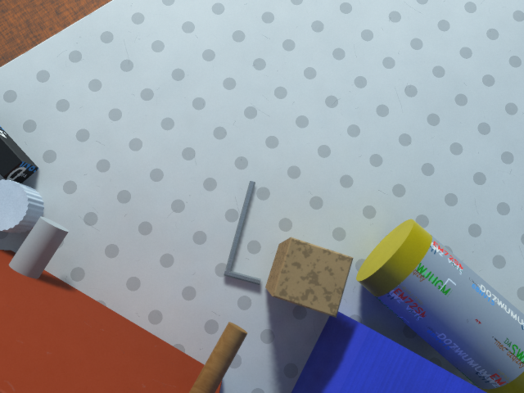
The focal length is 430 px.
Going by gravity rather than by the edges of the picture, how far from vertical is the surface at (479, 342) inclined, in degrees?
67°
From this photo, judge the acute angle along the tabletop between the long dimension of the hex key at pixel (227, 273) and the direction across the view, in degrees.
75°
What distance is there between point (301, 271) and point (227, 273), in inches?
3.6 in
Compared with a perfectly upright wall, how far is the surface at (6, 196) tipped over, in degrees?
90°
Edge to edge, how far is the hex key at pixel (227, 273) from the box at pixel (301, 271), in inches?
0.2 in
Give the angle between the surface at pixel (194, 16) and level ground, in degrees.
0°
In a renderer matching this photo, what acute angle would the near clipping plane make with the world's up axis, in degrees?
81°
